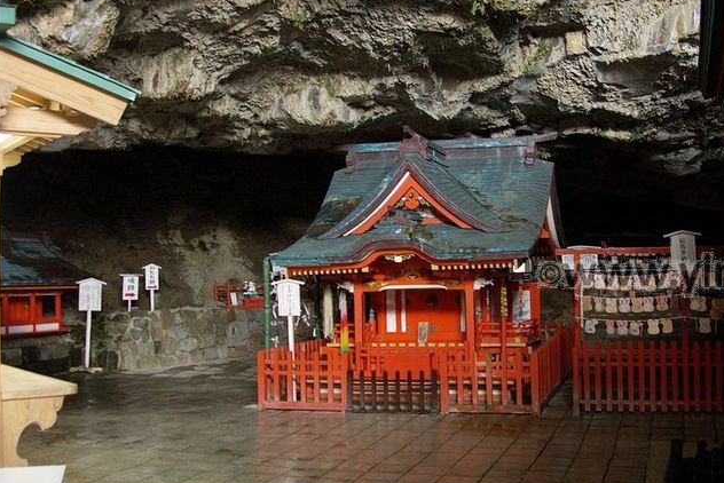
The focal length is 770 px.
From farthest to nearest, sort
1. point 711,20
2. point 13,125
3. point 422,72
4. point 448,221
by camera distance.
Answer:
point 422,72, point 448,221, point 13,125, point 711,20

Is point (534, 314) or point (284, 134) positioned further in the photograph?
point (284, 134)

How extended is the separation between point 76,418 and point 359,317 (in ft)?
16.0

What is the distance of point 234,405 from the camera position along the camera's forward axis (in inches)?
536

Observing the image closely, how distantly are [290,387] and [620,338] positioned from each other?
5599 millimetres

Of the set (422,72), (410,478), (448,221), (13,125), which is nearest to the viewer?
(13,125)

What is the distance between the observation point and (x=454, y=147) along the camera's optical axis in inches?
665

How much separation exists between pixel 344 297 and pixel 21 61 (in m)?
10.7

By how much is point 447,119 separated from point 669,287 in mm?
7533

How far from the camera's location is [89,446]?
10394 millimetres

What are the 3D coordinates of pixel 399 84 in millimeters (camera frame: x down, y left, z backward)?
(-3491, -849, -17137)

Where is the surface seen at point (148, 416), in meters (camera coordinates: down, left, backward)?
(2.85, 3.45, -12.81)

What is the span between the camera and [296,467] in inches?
347

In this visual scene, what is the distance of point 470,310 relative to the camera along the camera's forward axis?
13.4 meters

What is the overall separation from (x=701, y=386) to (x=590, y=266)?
102 inches

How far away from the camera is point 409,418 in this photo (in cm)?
1177

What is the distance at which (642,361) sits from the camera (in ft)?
38.0

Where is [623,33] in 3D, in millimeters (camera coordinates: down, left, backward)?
(-4170, -5250, -15067)

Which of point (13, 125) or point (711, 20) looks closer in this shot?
point (711, 20)

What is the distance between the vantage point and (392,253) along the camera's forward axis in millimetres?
12963

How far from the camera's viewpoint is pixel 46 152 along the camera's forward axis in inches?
829

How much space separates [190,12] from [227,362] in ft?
31.0

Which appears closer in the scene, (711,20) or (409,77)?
(711,20)
